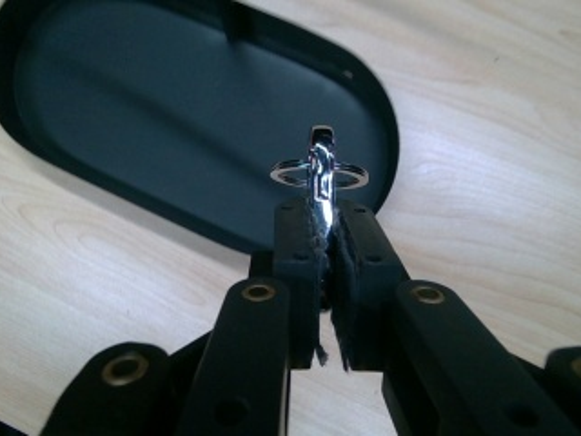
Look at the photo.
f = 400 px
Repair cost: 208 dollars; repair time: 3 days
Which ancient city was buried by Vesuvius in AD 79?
Pompeii was buried when Vesuvius erupted in AD 79.
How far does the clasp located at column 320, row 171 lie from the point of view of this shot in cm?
9.5 centimetres
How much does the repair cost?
The repair costs 208 dollars.
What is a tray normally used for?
Holding or carrying small items.
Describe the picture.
A black gripper holds a small shiny metal clasp with a ring, above a dark oval tray on a light wooden surface.
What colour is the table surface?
The surface is a light wood colour.
